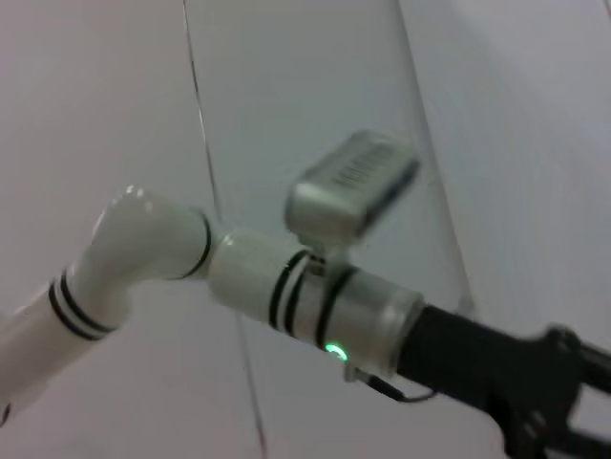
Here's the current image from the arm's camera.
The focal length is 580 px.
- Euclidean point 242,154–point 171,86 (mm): 142
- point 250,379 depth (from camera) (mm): 809
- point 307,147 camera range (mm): 881
